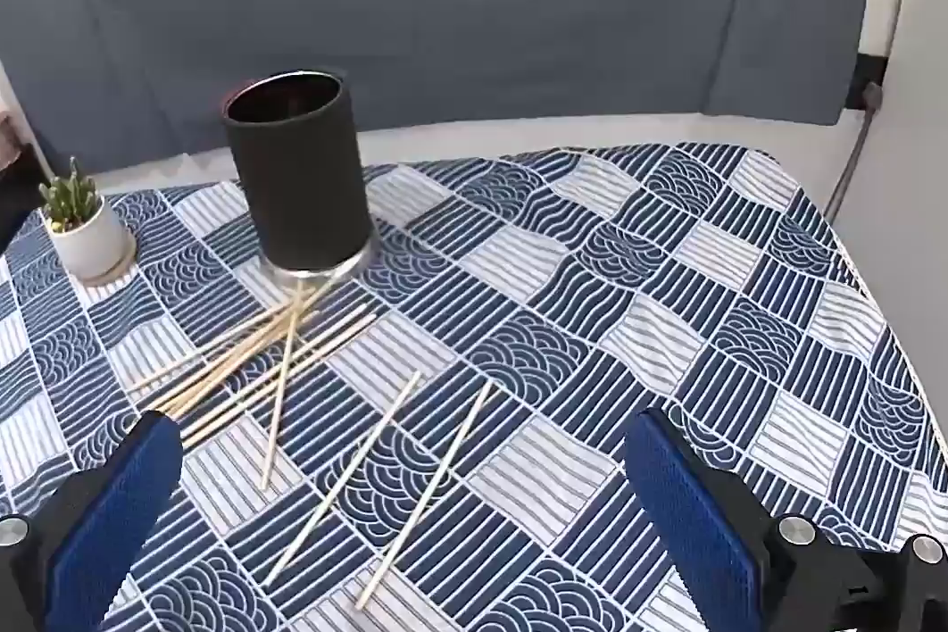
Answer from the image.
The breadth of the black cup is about 98 mm.
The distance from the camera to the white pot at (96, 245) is 496 mm.
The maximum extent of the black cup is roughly 179 mm.
